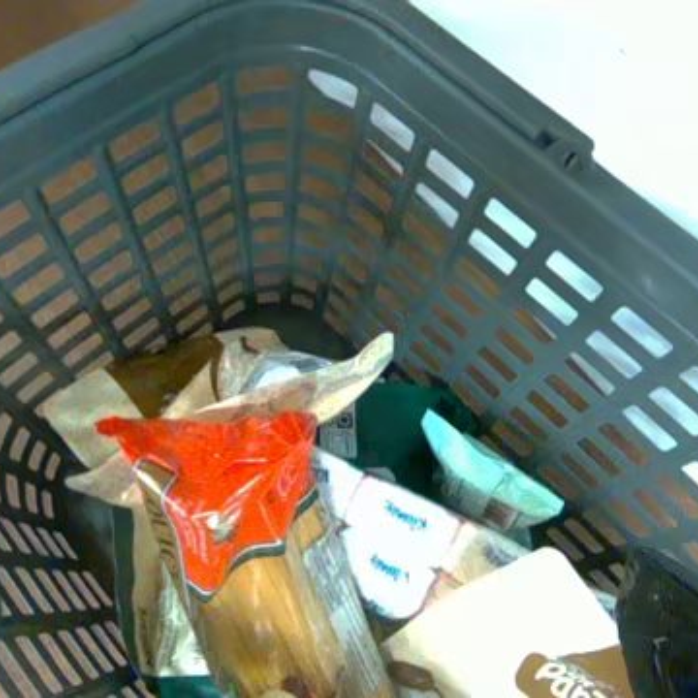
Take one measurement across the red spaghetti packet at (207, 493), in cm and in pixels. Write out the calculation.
Real size ≈ 6.4 cm
Edge pixels: (206, 423), (210, 595)
Size in the image = √((210 - 206)² + (595 - 423)²) = 172 px
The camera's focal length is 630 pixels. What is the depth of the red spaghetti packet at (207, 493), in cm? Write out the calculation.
Depth = focal length · real size / size in the image = 630 · 6.4 / 172 = 23.4 cm
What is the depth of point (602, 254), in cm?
25.9
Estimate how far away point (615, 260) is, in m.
0.26
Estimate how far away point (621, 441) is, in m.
0.31
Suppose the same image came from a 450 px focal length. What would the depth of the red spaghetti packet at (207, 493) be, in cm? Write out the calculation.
Depth = focal length · real size / size in the image = 450 · 6.4 / 172 = 16.7 cm
